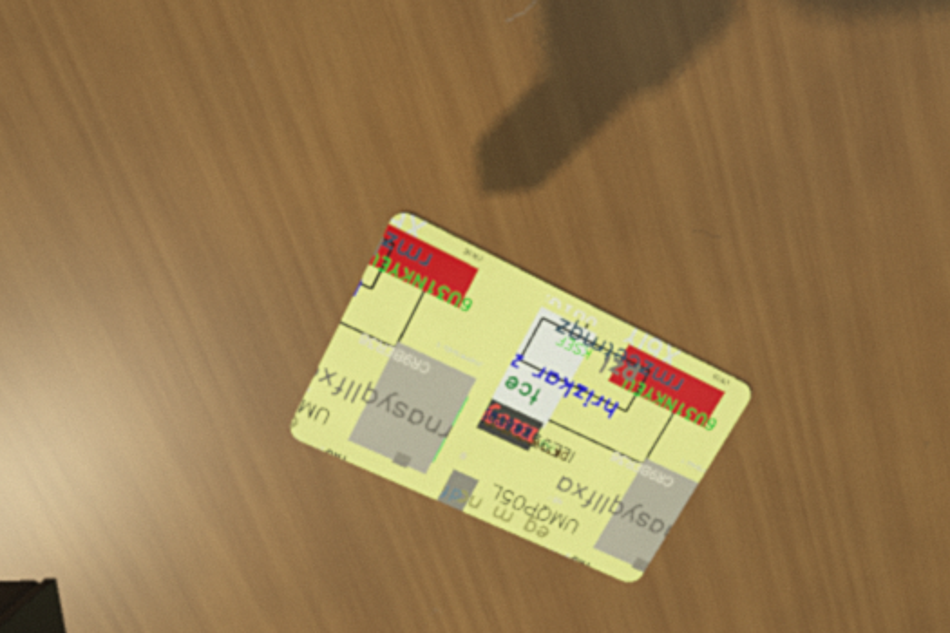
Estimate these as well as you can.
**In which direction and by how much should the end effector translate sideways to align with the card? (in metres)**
0.007 metres left

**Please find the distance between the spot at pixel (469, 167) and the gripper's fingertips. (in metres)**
around 0.096 metres

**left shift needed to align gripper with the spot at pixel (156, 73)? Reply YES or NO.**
YES

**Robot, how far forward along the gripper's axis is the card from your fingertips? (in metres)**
around 0.086 metres

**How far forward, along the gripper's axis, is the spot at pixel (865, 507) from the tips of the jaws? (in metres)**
around 0.095 metres

